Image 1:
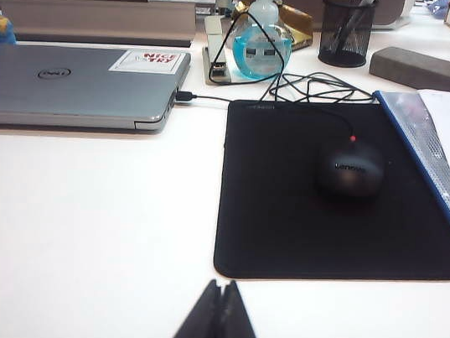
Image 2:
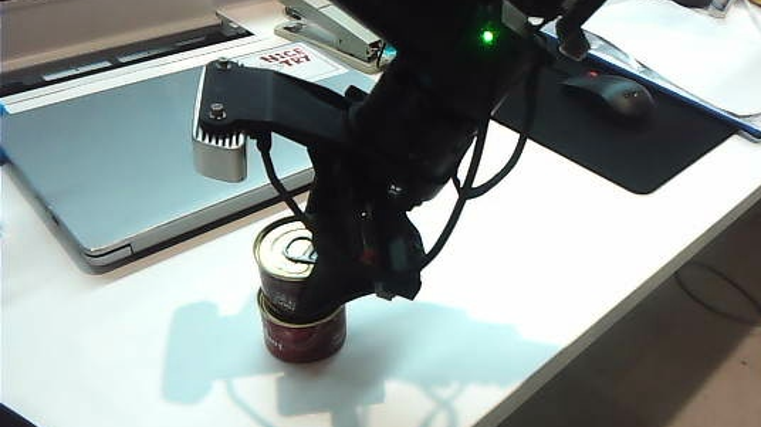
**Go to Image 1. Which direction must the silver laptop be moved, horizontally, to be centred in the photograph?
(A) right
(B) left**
(A)

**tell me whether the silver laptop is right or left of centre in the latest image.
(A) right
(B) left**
(B)

